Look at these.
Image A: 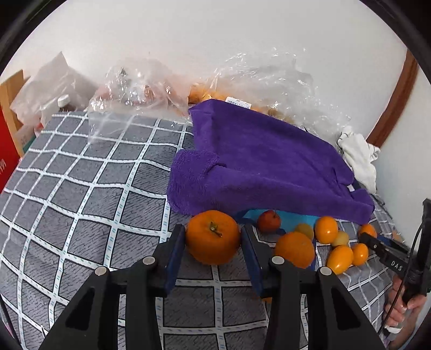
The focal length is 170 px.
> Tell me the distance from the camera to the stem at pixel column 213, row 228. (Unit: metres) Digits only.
0.104
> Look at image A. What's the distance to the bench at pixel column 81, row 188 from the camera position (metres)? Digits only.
0.130
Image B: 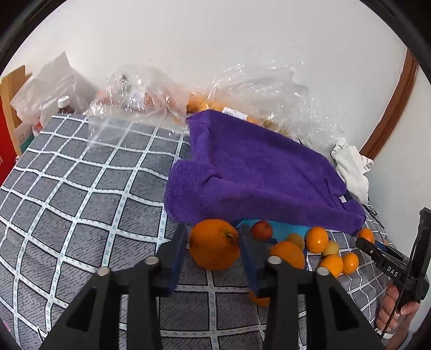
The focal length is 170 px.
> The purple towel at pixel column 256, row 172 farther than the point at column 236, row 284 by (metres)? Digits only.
0.128
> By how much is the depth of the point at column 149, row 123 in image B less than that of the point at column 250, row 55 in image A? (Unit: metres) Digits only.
0.066
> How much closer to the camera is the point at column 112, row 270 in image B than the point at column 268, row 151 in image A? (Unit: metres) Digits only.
0.171
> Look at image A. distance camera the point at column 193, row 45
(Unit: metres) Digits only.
0.294
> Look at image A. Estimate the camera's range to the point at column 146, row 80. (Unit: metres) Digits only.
0.234
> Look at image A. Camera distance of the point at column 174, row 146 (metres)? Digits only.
0.207
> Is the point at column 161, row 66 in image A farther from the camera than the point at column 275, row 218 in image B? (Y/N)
Y
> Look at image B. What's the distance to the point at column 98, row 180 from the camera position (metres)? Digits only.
0.150
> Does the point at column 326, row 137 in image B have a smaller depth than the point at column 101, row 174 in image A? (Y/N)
N
